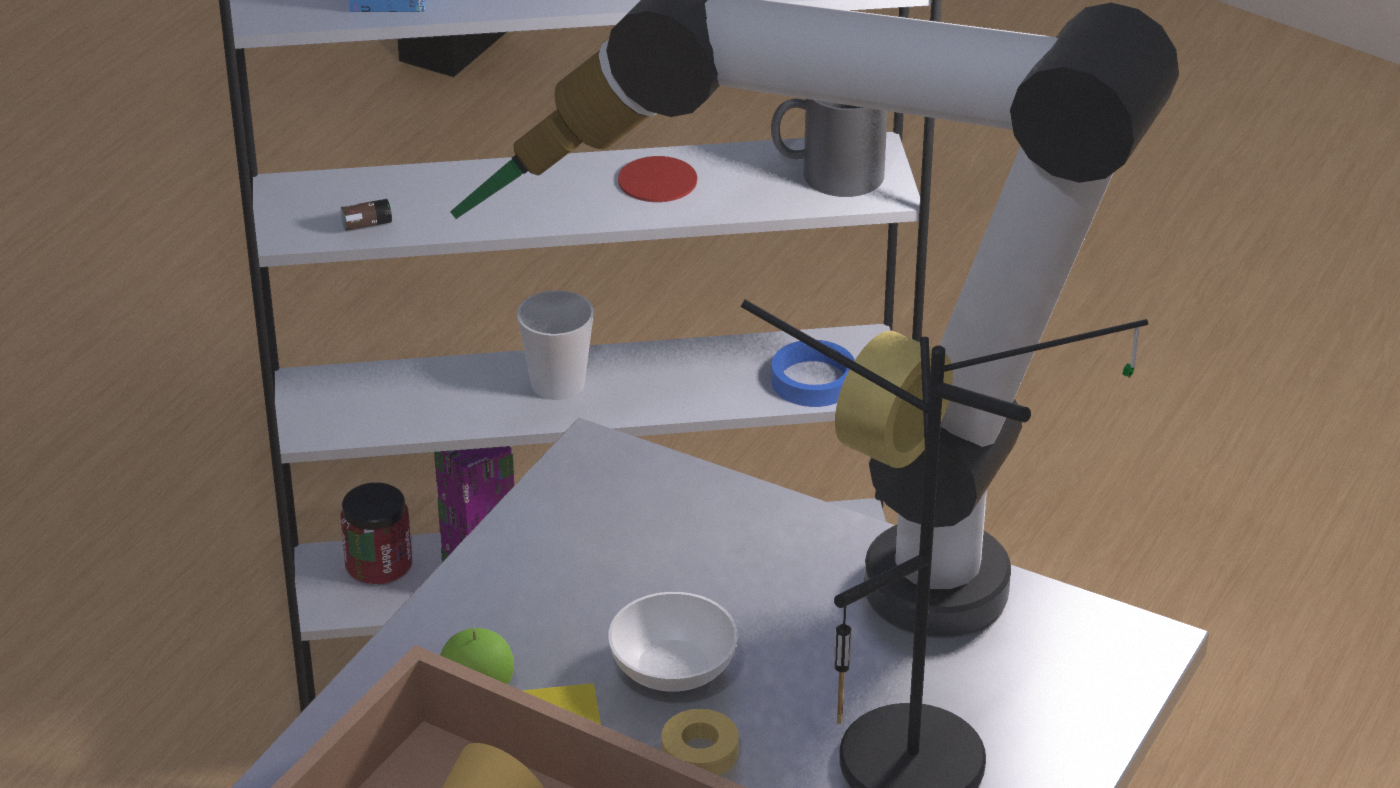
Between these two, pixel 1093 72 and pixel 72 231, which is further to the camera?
pixel 72 231

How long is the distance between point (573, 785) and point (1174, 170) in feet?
8.06

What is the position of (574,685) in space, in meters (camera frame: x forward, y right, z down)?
(2.520, -0.110, 0.256)

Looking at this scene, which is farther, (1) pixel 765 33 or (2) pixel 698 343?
(2) pixel 698 343

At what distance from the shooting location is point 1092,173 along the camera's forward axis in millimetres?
2234

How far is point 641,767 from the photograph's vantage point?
7.759 ft

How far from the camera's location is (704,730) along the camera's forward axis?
2.47m

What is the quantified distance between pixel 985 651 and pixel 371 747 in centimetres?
55.6

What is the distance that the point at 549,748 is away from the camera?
2418 mm

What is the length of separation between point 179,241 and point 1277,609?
1786 millimetres

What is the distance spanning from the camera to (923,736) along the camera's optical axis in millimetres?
2463

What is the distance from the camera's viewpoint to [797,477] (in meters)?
4.00

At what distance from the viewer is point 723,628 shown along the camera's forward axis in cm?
255.6

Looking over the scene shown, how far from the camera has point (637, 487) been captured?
2752 millimetres

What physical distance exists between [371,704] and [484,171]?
888 mm

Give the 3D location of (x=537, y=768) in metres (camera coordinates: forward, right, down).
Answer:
(2.442, -0.138, 0.319)

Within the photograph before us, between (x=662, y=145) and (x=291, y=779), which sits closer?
(x=291, y=779)
